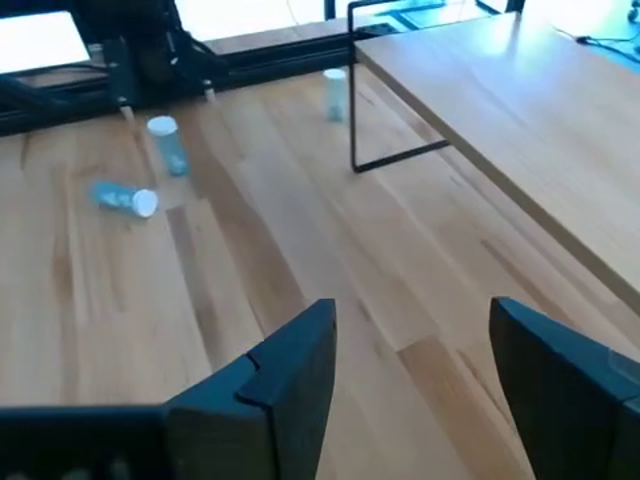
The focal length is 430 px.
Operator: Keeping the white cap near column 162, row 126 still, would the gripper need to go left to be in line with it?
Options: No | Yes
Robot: Yes
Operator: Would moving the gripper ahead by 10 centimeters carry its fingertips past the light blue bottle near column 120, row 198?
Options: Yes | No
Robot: No
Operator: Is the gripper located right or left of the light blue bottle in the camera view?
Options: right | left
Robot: right
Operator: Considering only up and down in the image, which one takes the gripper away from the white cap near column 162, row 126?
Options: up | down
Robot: down
